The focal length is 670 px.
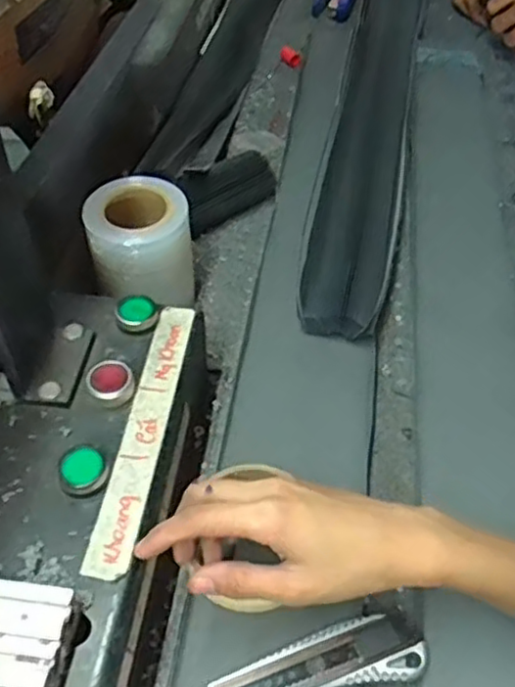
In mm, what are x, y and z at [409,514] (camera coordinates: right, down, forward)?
(83, 93, 368)

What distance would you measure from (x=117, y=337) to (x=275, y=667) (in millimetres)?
228

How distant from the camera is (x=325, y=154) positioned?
0.69m

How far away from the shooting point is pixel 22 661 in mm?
312

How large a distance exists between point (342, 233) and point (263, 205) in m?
0.11

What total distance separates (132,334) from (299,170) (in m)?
0.31

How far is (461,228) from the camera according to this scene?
0.66 meters

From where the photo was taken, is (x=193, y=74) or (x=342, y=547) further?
(x=193, y=74)

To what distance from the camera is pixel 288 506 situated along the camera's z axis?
1.134ft

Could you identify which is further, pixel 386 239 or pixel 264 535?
pixel 386 239

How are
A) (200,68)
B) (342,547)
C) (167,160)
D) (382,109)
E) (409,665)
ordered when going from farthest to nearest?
(200,68) → (382,109) → (167,160) → (409,665) → (342,547)

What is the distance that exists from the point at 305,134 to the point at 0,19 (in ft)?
1.07

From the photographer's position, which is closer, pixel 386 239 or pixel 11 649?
pixel 11 649

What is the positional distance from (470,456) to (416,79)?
20.79 inches

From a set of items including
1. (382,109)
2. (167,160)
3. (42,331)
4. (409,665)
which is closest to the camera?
(409,665)

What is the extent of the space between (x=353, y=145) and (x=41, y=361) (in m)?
0.42

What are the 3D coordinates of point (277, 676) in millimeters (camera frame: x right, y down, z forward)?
(11, 182, 376)

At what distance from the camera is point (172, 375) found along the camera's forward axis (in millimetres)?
446

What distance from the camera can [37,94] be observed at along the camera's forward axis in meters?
0.54

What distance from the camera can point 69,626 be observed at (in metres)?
0.34

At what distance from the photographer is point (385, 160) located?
2.304 feet

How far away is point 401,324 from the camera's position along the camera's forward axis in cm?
58.6

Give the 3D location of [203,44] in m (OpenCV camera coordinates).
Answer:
(-0.072, -0.397, 0.883)
